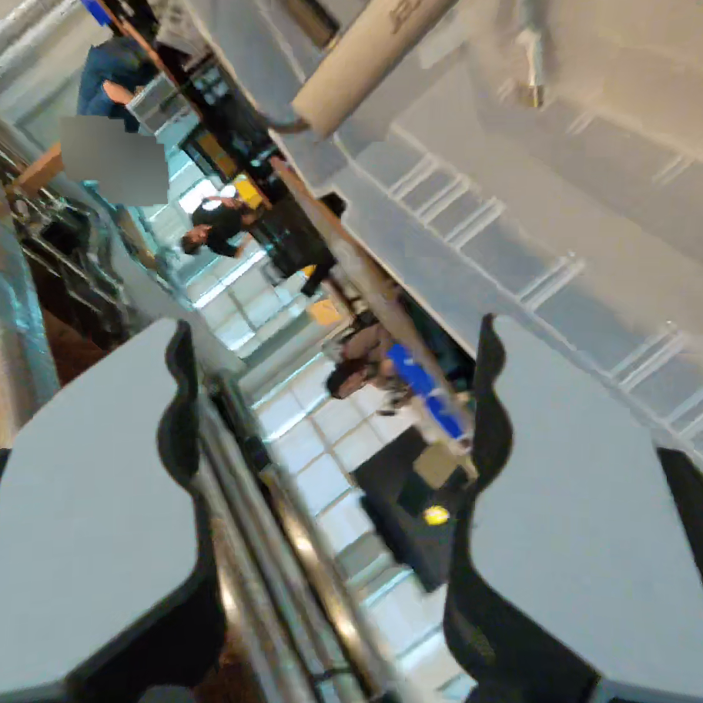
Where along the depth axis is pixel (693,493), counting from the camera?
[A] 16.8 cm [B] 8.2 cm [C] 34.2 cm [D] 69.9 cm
[B] 8.2 cm
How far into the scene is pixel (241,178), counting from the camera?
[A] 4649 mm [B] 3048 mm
[A] 4649 mm
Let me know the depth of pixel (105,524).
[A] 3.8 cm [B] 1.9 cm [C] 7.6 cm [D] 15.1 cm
[C] 7.6 cm
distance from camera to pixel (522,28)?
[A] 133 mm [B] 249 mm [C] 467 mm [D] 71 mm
[B] 249 mm
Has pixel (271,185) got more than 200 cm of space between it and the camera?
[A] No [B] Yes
[B] Yes
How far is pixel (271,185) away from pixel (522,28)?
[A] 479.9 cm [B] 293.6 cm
[A] 479.9 cm
